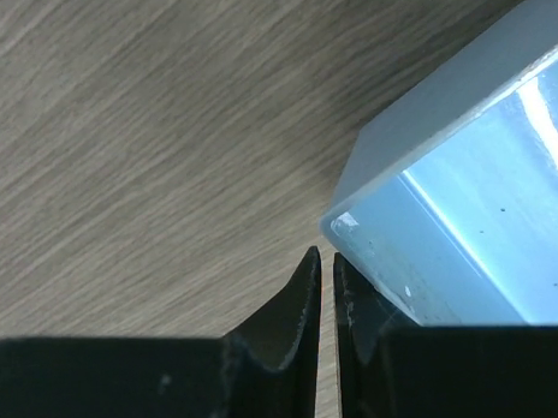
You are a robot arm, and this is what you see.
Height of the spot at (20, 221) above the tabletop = 0 millimetres
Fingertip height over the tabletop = 31 millimetres
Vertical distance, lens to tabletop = 160 millimetres
